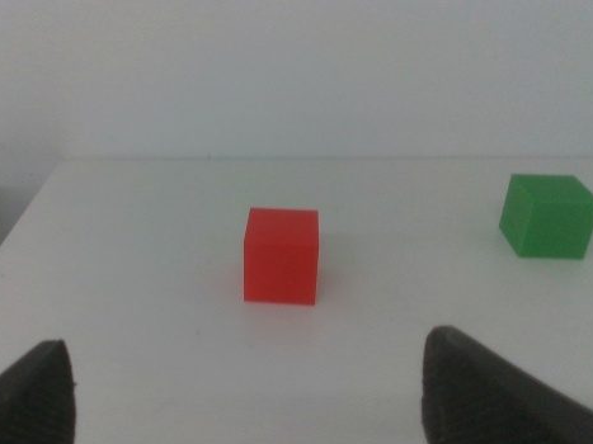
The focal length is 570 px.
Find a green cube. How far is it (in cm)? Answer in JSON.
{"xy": [550, 217], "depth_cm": 45.3}
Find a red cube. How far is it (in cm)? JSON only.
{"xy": [281, 255], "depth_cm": 40.2}
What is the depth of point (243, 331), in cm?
39.3
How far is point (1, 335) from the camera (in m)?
0.396
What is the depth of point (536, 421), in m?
0.079
